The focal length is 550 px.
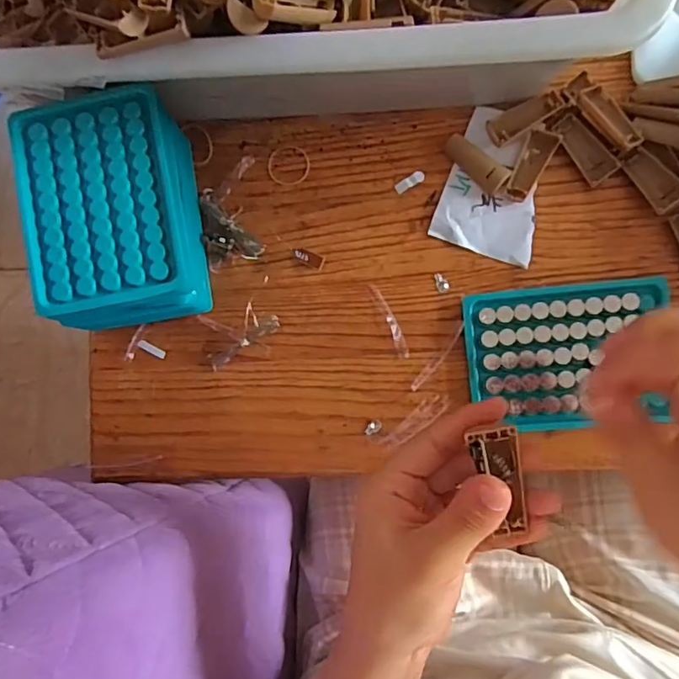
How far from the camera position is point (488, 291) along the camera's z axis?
38.5 centimetres

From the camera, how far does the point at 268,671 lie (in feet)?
1.23

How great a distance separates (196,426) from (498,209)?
0.865ft

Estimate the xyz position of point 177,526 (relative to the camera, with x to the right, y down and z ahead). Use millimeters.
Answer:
(-91, 105, 303)

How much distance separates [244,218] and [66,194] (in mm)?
119

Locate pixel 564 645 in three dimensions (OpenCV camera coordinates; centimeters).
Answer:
(14.3, 19.5, 34.8)

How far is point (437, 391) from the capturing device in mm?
381

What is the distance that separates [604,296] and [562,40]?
0.16 m

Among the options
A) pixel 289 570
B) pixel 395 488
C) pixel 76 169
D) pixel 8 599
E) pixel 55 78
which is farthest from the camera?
pixel 289 570

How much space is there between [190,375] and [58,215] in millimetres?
137

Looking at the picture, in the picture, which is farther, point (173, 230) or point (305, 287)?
point (305, 287)

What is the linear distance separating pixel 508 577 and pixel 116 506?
0.881 ft

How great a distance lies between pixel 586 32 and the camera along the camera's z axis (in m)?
0.28

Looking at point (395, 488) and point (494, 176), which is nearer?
point (395, 488)

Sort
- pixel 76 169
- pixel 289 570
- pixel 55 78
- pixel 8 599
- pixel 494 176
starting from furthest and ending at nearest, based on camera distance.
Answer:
pixel 289 570
pixel 494 176
pixel 76 169
pixel 55 78
pixel 8 599

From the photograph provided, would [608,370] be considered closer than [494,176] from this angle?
Yes

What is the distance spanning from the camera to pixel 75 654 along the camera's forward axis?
0.20 m

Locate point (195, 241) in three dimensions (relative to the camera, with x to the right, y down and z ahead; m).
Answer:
(-0.100, -0.067, 0.380)

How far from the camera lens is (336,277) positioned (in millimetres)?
399

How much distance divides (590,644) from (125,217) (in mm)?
393

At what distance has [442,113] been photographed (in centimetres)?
40.0

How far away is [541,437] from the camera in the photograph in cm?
36.8

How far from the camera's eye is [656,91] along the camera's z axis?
36.4cm
